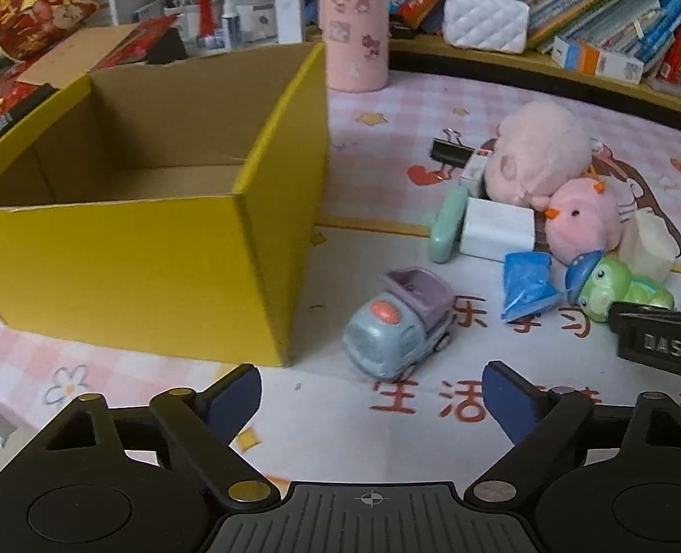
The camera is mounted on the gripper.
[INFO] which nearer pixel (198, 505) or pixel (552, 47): pixel (198, 505)
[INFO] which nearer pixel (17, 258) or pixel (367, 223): pixel (17, 258)
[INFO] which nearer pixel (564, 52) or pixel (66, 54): pixel (564, 52)
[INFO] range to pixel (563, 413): 8.1 cm
